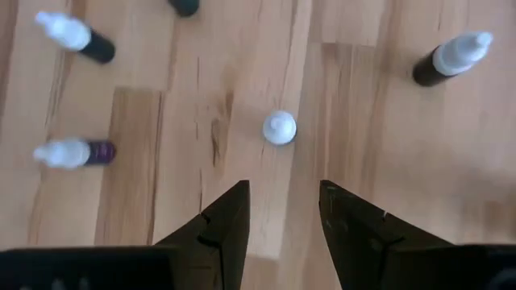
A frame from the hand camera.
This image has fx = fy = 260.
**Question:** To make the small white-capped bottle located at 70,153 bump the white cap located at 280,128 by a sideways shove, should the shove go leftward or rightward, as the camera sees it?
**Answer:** Rightward

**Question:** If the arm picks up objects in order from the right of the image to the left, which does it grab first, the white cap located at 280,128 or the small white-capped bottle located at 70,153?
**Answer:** The white cap

